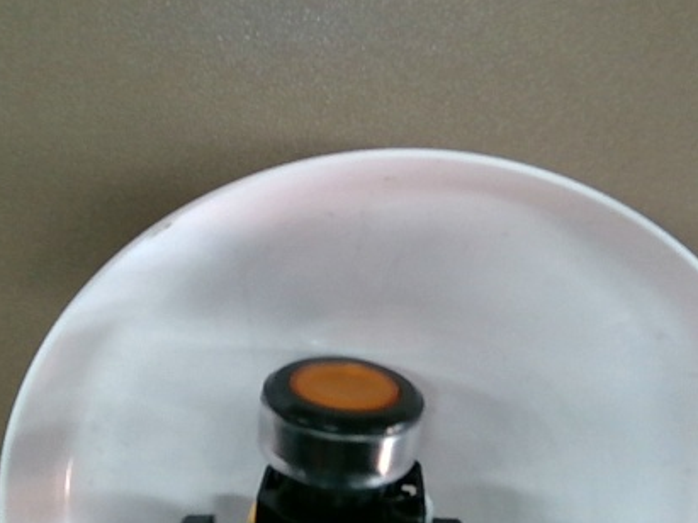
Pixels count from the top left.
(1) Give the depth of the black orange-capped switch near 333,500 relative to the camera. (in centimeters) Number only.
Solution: 13.4
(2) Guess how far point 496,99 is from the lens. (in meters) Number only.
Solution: 0.149
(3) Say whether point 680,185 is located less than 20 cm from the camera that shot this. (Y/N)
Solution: Y
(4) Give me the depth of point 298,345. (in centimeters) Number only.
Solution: 15.3
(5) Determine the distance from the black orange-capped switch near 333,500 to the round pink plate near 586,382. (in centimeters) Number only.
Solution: 6.6
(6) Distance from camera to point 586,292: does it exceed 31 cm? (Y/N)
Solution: N
